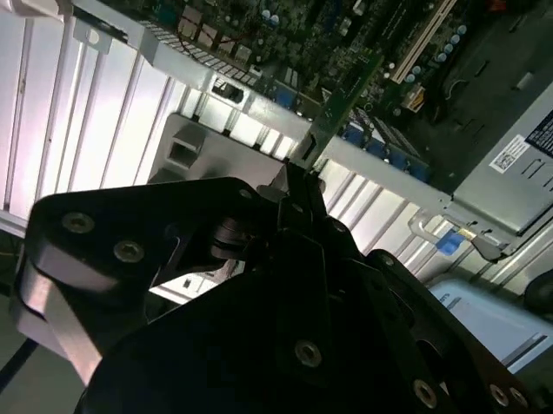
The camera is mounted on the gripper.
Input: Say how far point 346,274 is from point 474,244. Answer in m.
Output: ~0.244 metres
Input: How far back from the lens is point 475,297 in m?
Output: ~0.461 metres
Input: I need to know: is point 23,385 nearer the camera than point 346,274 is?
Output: No
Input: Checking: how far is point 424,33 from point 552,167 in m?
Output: ~0.165 metres
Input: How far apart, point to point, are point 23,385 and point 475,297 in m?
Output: ~1.964 metres
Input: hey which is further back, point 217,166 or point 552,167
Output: Point 217,166
